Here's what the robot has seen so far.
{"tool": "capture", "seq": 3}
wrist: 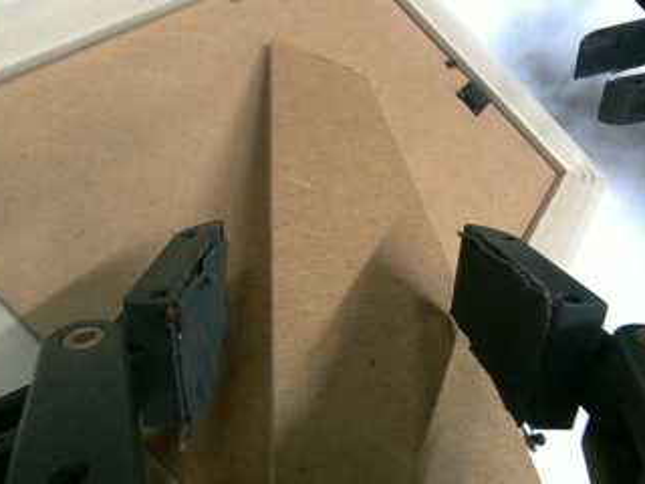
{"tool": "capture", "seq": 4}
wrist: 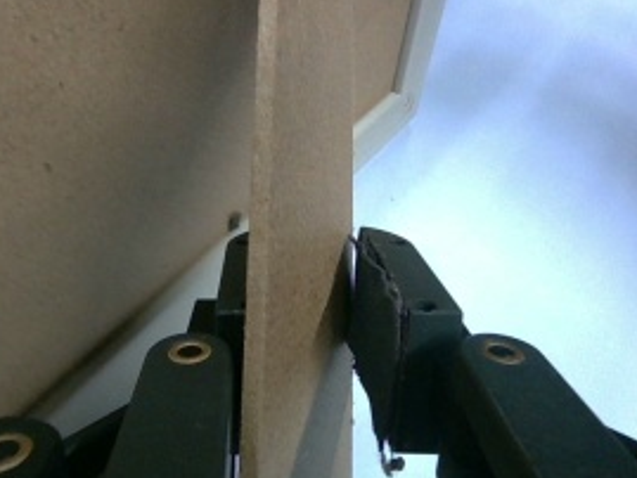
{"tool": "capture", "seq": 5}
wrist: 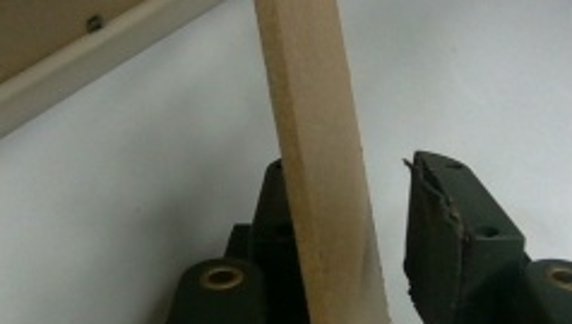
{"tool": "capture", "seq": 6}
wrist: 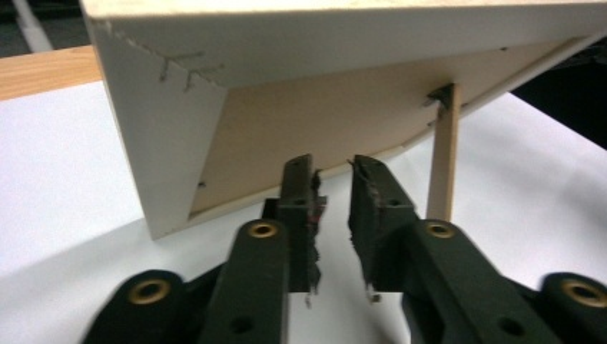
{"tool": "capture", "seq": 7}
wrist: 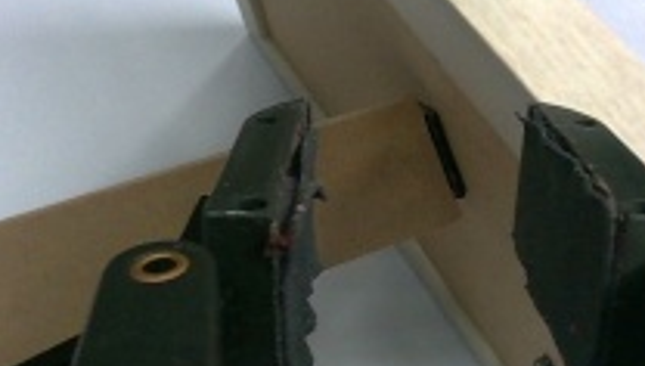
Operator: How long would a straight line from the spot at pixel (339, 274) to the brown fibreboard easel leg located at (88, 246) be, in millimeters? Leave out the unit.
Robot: 115
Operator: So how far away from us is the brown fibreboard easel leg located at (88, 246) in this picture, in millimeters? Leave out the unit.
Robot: 206
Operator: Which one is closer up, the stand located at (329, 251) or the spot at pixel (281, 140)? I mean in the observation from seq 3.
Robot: stand located at (329, 251)
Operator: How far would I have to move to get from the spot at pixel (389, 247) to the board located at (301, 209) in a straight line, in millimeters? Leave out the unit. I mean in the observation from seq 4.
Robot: 21
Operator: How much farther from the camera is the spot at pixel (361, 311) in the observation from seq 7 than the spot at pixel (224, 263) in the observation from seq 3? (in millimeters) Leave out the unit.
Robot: 189
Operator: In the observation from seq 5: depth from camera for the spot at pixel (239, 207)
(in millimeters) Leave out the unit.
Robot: 158
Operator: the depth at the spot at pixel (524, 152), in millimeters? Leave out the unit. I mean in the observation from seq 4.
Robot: 266
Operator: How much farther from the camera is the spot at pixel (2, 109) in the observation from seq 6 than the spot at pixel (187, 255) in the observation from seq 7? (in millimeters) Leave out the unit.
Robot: 180
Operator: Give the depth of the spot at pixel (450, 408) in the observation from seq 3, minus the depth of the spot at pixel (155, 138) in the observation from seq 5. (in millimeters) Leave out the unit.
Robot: -89
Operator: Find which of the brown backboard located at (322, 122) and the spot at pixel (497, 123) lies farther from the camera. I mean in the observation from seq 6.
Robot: spot at pixel (497, 123)
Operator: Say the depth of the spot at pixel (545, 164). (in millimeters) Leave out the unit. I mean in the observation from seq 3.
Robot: 215
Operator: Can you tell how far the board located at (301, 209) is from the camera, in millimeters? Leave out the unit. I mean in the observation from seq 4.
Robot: 84
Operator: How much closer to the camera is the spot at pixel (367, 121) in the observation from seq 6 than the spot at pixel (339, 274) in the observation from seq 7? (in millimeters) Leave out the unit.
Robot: 105
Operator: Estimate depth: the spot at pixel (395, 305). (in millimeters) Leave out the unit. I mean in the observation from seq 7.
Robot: 287
